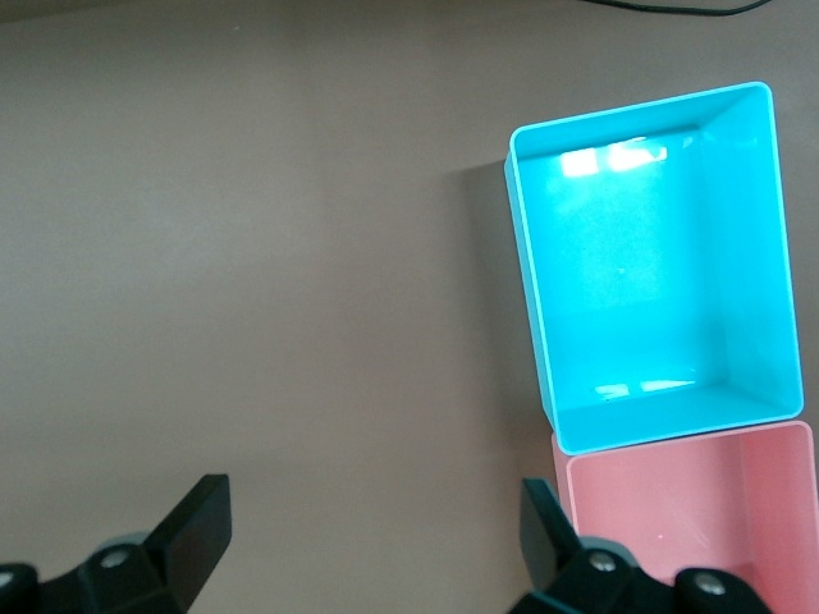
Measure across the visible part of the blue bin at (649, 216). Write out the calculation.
Actual span ≈ 33.1 cm
Edge pixels: (634, 107), (686, 434)
Span in the image = √((686 - 634)² + (434 - 107)²) = 331 px
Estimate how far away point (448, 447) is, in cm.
60.2
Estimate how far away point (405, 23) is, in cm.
55.4
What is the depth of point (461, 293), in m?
0.583
